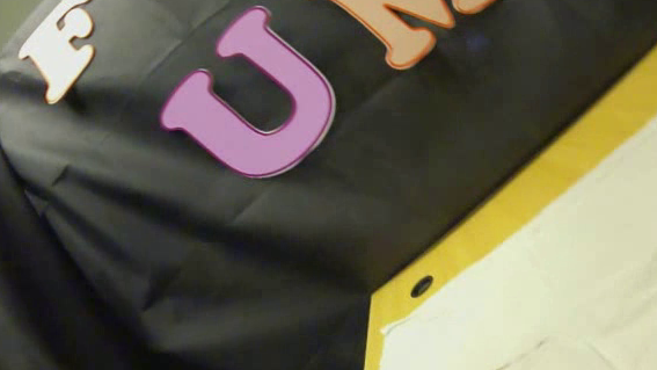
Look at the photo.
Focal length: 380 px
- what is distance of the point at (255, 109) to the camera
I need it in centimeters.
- Depth: 66 centimeters.
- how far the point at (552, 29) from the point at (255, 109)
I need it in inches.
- roughly 24 inches
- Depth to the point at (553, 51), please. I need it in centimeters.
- It's 61 centimeters away.
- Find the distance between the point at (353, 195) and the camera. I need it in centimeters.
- It's about 69 centimeters away.
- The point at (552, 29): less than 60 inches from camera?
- Yes
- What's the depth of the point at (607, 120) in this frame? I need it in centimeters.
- The depth is 56 centimeters.
